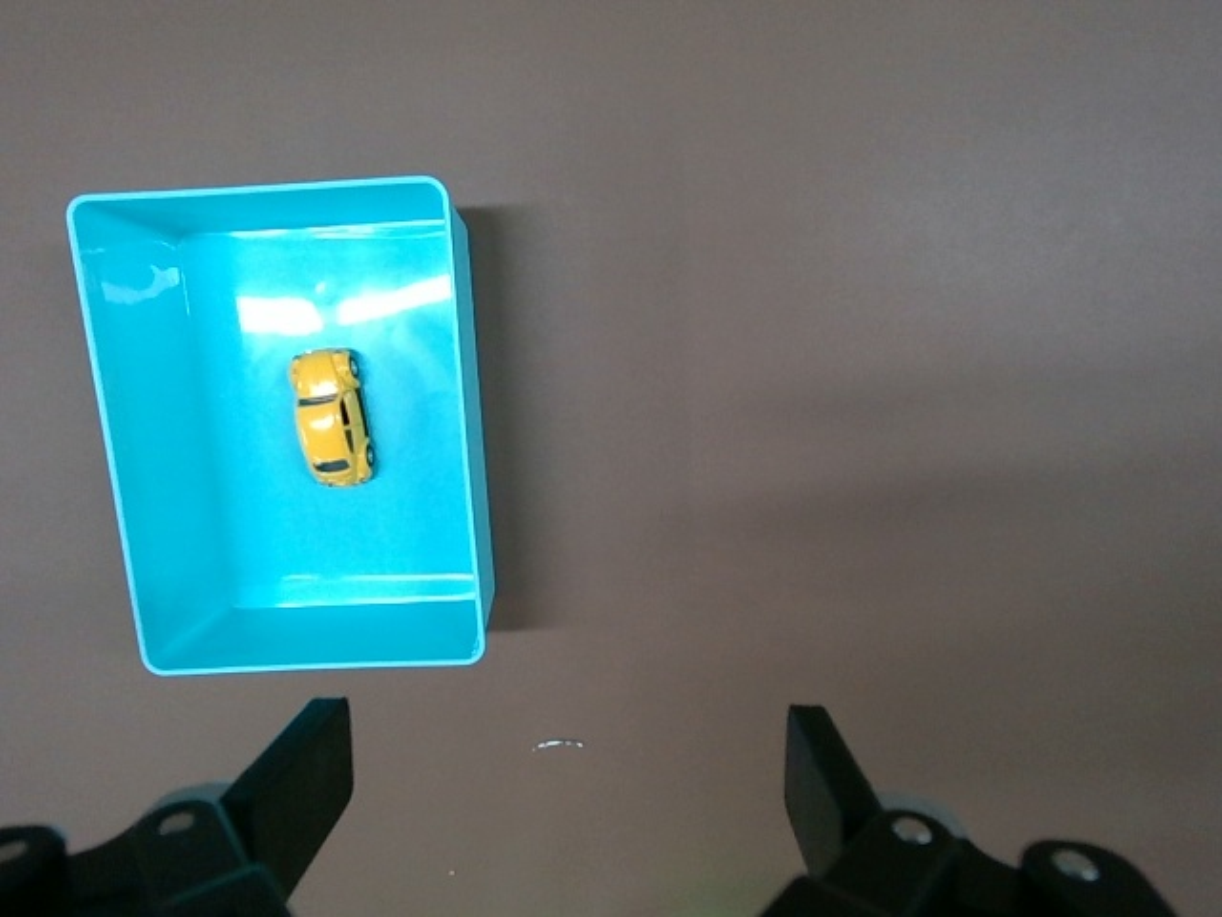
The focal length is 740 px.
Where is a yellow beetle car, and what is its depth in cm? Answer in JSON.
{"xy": [335, 419], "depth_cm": 54.6}
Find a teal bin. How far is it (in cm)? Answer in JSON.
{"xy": [121, 440], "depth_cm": 49.1}
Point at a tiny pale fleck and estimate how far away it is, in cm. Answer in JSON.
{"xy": [550, 744], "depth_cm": 63.1}
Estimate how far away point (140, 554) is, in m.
0.506
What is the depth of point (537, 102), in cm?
53.7
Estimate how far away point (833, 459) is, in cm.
58.6
